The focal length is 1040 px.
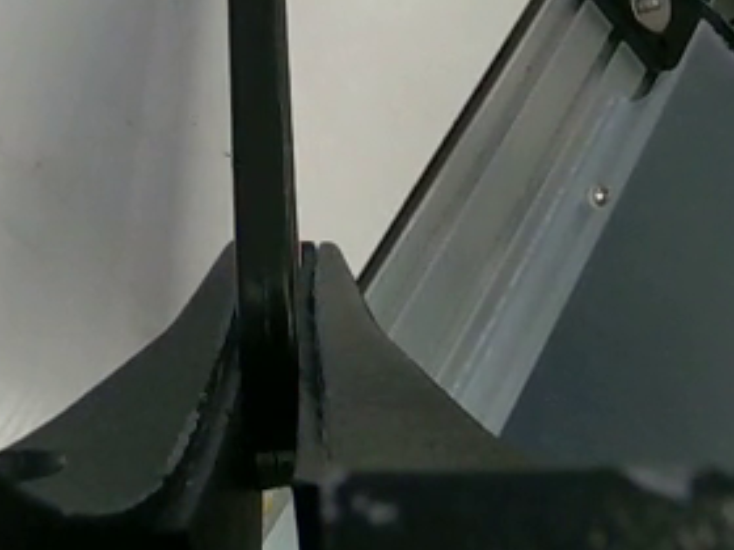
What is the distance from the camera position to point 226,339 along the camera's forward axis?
0.346 ft

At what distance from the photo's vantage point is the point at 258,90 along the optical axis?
0.342 feet

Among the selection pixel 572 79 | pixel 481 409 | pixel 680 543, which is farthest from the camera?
pixel 572 79

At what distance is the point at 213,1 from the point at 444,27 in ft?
0.361

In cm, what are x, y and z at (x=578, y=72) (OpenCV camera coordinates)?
(9.9, -9.5, 47.8)

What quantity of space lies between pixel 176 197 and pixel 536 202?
6.87 inches

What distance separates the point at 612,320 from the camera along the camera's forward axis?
484 mm

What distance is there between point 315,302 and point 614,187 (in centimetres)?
39.5

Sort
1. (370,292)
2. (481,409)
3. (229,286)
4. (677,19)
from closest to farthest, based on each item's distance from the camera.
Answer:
1. (229,286)
2. (370,292)
3. (481,409)
4. (677,19)

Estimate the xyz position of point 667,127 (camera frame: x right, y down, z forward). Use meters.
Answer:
(0.149, -0.074, 0.514)

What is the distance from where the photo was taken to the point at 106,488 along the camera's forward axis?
68mm

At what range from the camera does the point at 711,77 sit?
53.7 cm

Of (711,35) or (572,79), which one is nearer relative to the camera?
(572,79)

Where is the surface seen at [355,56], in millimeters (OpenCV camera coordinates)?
(-5, -87, 403)

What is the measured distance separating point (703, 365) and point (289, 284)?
44.7cm

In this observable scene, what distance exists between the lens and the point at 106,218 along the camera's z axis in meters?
0.340

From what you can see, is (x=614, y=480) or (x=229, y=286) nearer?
(x=614, y=480)

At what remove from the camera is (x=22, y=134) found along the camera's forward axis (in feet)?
1.063

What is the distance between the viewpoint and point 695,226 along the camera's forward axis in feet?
1.717

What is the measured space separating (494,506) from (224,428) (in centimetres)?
5.4

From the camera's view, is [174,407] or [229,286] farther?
[229,286]

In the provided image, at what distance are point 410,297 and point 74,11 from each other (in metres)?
0.170

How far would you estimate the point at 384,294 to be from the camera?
40.7 cm
